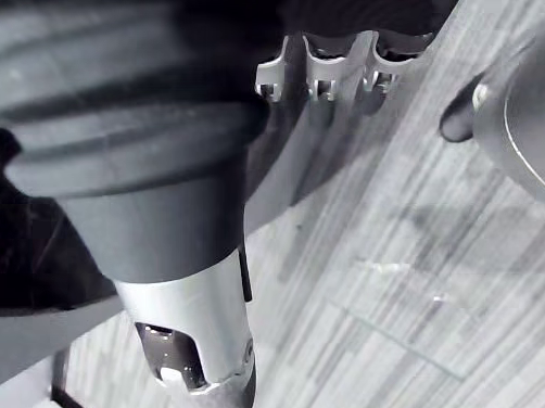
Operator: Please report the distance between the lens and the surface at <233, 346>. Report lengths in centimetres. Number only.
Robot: 6.9
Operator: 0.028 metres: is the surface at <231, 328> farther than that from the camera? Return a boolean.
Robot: true
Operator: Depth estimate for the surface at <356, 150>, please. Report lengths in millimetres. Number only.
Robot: 608
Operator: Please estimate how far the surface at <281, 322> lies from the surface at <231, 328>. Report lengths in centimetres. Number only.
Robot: 75.2
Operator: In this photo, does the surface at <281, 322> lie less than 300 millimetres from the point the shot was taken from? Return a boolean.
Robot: false
